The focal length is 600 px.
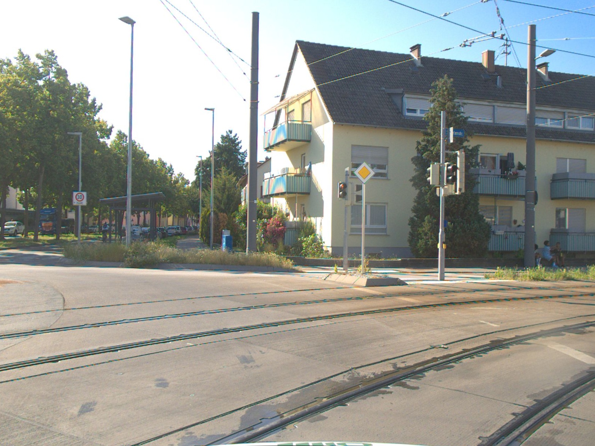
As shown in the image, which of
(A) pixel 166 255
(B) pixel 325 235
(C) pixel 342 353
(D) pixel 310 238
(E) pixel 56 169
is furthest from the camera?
(E) pixel 56 169

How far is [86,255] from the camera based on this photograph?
23580mm

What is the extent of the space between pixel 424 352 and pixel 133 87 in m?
18.2

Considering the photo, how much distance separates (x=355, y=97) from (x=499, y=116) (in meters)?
8.40

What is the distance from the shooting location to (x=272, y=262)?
20941 mm

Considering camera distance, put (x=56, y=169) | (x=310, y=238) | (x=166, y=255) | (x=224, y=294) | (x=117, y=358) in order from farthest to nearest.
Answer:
(x=56, y=169)
(x=310, y=238)
(x=166, y=255)
(x=224, y=294)
(x=117, y=358)

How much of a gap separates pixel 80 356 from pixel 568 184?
31805 mm

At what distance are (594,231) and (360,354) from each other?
32836mm

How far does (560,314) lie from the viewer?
10585 millimetres

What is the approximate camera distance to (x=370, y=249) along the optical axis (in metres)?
30.7

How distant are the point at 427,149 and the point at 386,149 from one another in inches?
144

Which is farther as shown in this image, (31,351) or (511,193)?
(511,193)

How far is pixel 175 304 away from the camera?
34.6 feet

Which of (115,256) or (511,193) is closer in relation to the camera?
(115,256)

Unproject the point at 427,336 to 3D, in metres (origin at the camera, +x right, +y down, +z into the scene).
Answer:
(1.79, 1.49, 8.26)

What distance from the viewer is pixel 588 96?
1553 inches

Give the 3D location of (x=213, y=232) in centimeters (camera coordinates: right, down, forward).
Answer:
(-535, 55, 3835)

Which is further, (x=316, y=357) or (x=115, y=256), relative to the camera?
(x=115, y=256)

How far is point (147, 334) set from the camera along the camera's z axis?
782 centimetres

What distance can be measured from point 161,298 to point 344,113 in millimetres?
20829

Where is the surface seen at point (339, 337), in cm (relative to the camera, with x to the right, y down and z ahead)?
(56, 145, 799)

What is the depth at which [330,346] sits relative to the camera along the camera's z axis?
7.39 meters

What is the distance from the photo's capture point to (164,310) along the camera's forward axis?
9.75 metres
